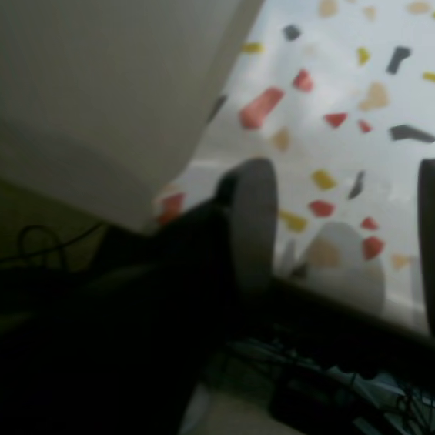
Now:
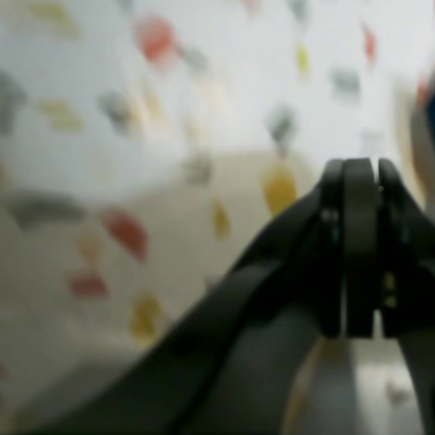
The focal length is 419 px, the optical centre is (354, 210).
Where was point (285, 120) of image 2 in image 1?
out of view
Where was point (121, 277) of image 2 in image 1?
out of view
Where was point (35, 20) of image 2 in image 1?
[430, 2]
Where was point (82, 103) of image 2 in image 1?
out of view
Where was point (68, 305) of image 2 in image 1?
[414, 202]
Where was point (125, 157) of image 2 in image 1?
out of view
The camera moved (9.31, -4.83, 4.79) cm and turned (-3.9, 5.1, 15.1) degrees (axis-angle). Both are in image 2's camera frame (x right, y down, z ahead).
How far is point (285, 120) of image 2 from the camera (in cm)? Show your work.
In image 1: out of view, so can't triangulate
Depth ≈ 13.7 cm
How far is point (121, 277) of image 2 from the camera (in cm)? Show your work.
In image 1: out of view, so can't triangulate
Depth ≈ 12.9 cm
